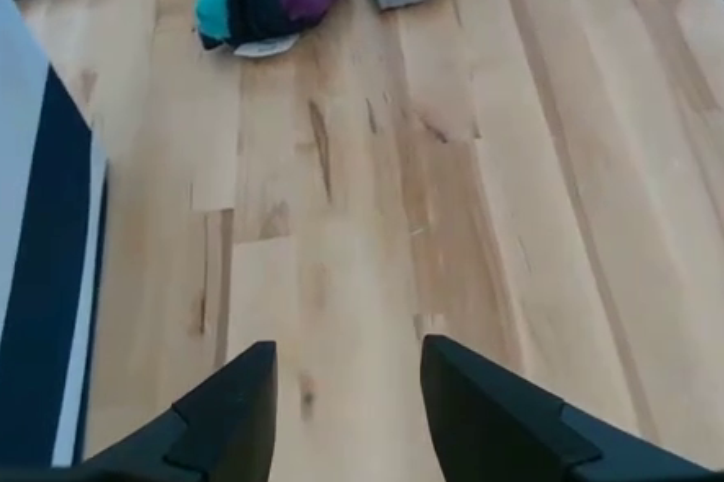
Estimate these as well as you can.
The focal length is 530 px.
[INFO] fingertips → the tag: 415 millimeters
